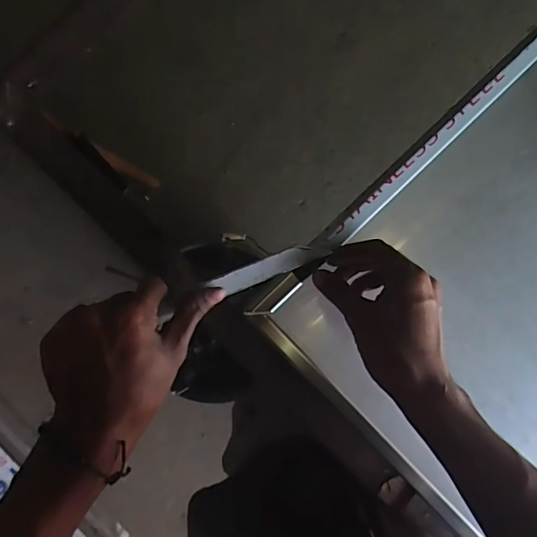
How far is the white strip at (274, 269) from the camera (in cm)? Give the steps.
Edges: (204, 286), (331, 252)
Actual size ≈ 10.6 cm
Size in the image = √((331 - 204)² + (286 - 252)²) = 131 px
Focal length ≈ 470 px
Depth = focal length × actual size / size in the image = 470 × 10.6 / 131 = 38.0 cm
